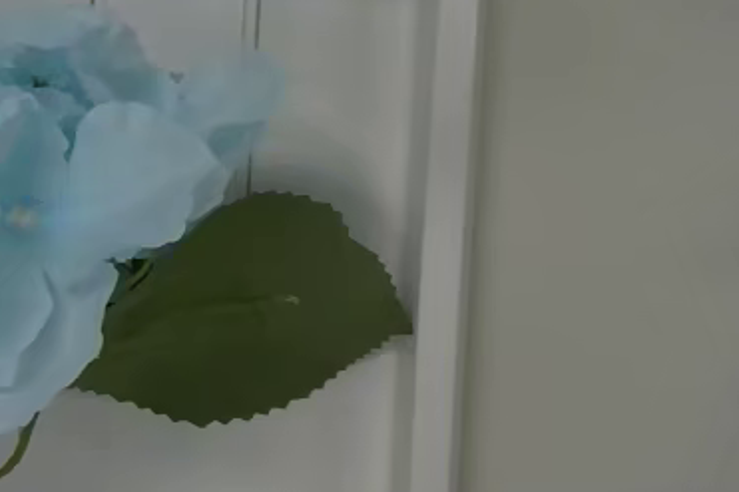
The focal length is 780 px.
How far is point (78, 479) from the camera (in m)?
0.254
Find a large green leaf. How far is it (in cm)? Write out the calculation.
Pixel: (271, 299)
Edges: (114, 395), (357, 243)
Size in pixels = √((357 - 114)² + (395 - 243)²) = 287 px
Real size ≈ 9.2 cm
Distance from the camera = focal length × real size / size in pixels = 780 × 9.2 / 287 = 25.0 cm
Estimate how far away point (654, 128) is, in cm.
28.7
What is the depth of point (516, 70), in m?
0.278
